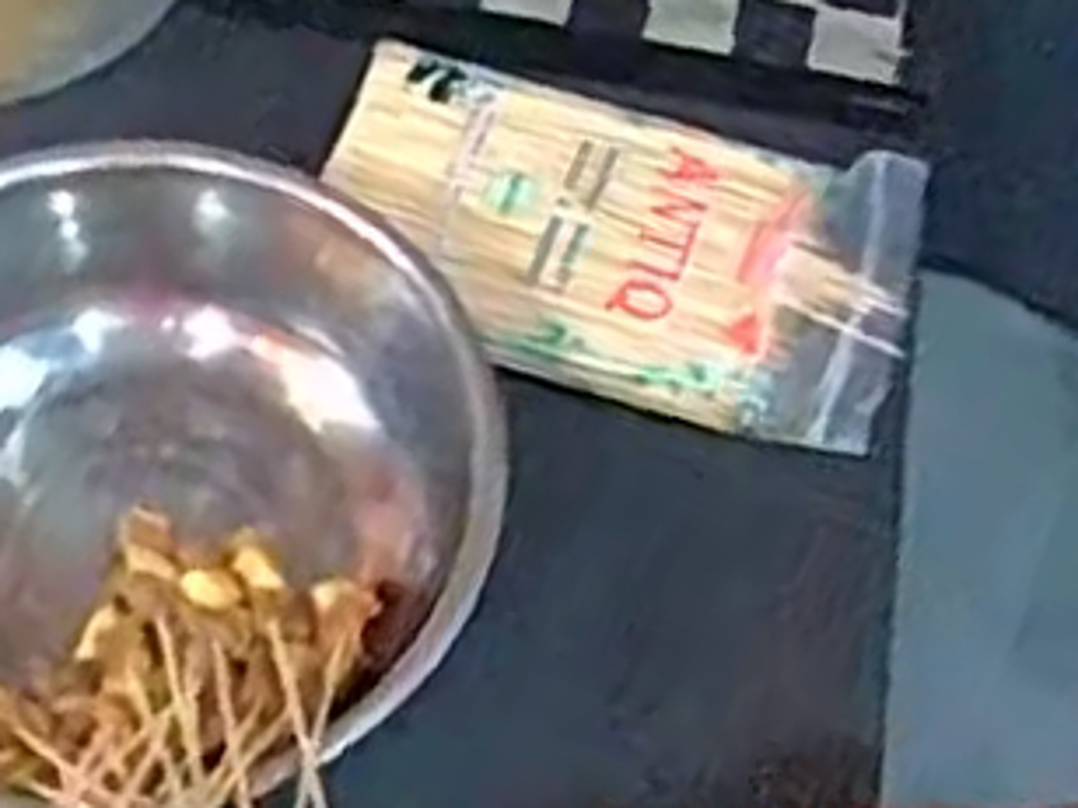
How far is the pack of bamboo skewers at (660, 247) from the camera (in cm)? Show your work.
Edge pixels: (321, 175), (911, 304)
True size ≈ 27.1 cm
Size in the image = √((911 - 321)² + (304 - 175)²) = 604 px
Focal length ≈ 2030 px
Depth = focal length · true size / size in the image = 2030 · 27.1 / 604 = 91.1 cm
